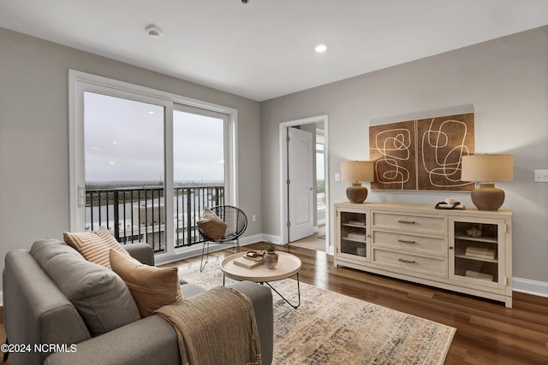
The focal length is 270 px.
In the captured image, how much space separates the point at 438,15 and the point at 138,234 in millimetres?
4192

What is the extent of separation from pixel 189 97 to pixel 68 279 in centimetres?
336

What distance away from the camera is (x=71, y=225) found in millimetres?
2924

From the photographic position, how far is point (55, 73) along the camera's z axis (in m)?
2.83

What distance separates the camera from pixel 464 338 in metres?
1.98

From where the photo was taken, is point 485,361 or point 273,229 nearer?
point 485,361

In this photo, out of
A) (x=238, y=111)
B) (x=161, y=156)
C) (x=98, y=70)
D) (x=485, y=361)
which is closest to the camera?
(x=485, y=361)

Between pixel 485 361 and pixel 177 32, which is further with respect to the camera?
pixel 177 32

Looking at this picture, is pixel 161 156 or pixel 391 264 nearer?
pixel 391 264

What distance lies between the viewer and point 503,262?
8.07 ft

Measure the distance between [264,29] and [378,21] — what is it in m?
1.06

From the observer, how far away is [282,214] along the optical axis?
4.80 m

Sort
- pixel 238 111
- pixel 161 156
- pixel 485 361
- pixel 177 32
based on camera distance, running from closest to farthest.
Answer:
pixel 485 361, pixel 177 32, pixel 161 156, pixel 238 111

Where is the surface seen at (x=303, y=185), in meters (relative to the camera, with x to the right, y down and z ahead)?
(0.57, 0.05, 5.28)

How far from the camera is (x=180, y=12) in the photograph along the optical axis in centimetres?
234

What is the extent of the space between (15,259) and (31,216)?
1.55 meters

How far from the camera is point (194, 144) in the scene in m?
4.22

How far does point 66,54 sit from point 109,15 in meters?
0.93

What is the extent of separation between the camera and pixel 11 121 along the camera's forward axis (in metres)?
2.58

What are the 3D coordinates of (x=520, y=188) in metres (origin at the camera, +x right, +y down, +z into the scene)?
(2.47, 0.06, 2.73)

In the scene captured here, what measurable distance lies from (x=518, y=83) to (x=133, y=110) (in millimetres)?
4324

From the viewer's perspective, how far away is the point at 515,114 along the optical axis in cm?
275

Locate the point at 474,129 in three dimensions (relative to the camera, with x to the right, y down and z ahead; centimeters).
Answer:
(218, -58, 296)
